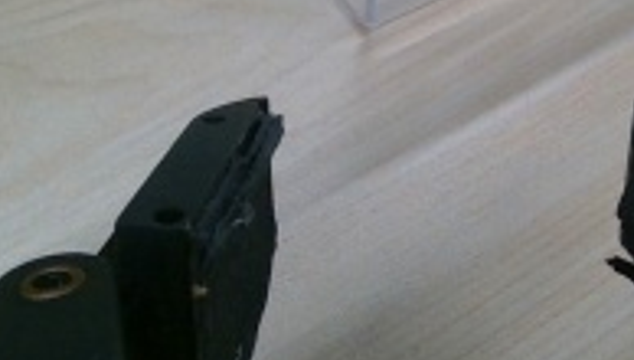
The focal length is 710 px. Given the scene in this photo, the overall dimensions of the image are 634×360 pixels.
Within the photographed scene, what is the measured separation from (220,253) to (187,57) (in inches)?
4.16

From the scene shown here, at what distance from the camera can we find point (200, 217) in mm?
74

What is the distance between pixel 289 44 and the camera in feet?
0.575

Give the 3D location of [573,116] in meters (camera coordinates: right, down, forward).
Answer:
(0.063, -0.016, 0.168)

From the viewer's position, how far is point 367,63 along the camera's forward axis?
17.3 centimetres

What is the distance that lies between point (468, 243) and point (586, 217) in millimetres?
28

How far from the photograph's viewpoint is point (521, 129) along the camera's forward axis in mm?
166

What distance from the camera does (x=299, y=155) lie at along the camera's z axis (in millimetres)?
161

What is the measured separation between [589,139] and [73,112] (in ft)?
0.395

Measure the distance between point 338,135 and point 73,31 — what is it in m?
0.070

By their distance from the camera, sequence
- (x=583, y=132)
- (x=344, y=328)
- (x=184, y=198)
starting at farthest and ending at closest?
(x=583, y=132)
(x=344, y=328)
(x=184, y=198)

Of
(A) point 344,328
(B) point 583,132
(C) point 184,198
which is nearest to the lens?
(C) point 184,198

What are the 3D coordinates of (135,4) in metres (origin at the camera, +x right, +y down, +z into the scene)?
(-0.045, -0.044, 0.179)

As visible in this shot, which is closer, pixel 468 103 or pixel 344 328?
pixel 344 328

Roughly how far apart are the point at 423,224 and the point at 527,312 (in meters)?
0.028

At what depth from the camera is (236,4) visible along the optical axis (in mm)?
181

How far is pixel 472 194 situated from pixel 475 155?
0.034 feet

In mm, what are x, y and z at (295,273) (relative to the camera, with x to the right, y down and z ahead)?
(-4, 19, 149)

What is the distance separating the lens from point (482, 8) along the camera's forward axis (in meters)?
0.182

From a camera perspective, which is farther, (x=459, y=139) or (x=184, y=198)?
(x=459, y=139)

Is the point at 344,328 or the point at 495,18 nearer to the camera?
the point at 344,328

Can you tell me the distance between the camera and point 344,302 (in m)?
0.146

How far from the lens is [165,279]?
0.073 meters
